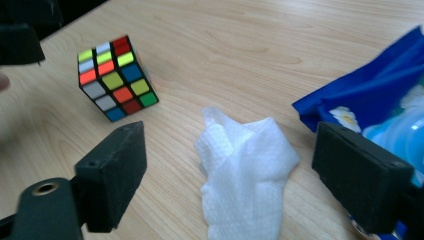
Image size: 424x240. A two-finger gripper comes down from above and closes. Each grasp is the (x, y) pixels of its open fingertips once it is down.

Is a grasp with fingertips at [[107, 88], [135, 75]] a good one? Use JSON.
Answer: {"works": false, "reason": "too_narrow"}

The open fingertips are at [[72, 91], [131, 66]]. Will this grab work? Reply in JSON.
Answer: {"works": false, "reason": "finger_hits_object"}

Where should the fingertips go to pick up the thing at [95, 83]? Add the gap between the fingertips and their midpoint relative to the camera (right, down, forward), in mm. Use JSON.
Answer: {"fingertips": [[89, 111], [146, 55]], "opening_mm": 87, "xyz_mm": [-96, -41, 230]}

